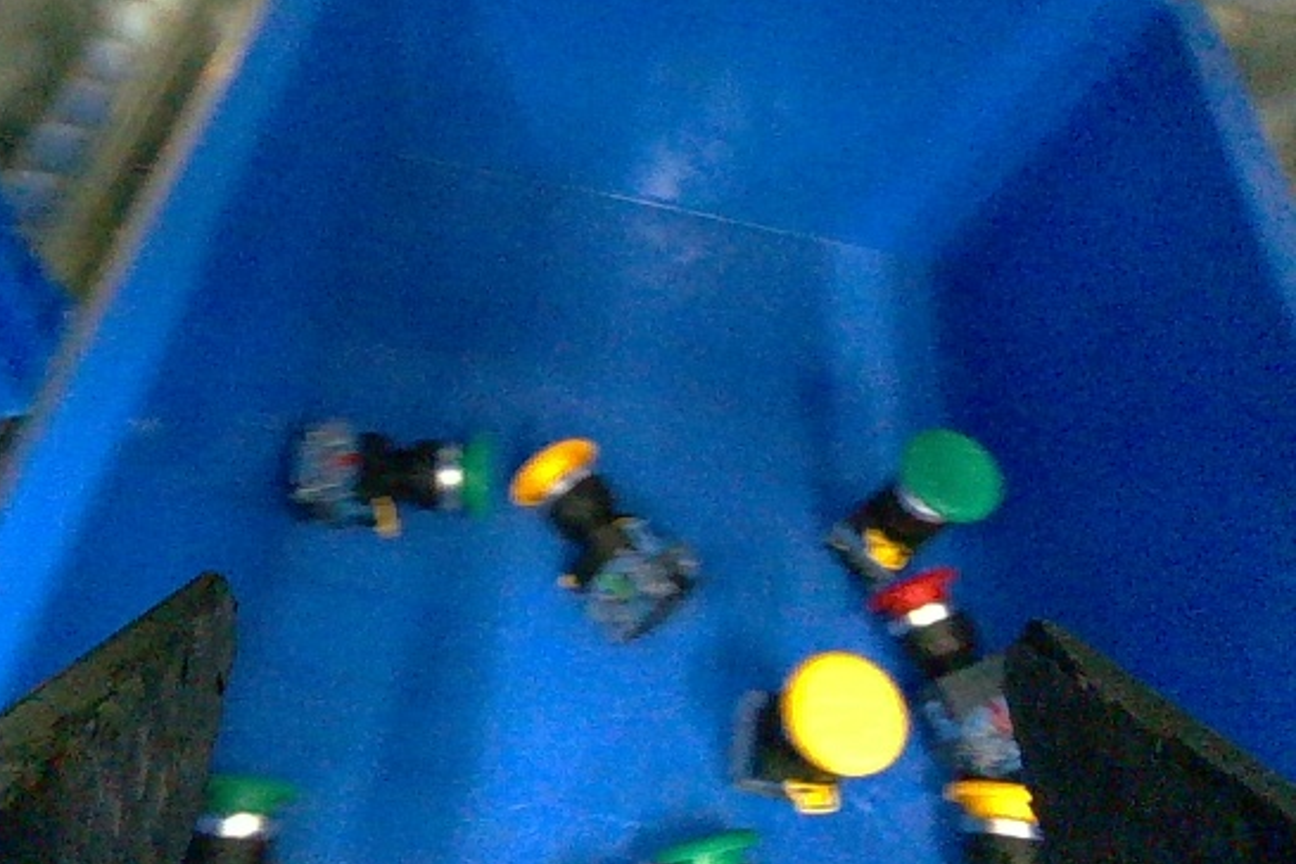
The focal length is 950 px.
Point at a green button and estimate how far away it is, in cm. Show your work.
Position in the image: (950, 473)
Endpoints: (909, 442), (995, 506)
Span in pixels = √((995 − 909)² + (506 − 442)²) = 107 px
Physical span ≈ 3.9 cm
Depth = focal length × physical span / span in pixels = 950 × 3.9 / 107 = 34.6 cm
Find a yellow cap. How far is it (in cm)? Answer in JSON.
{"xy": [846, 713], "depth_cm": 30.4}
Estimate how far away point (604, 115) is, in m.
0.474
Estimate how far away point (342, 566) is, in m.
0.374
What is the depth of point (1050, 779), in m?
0.091
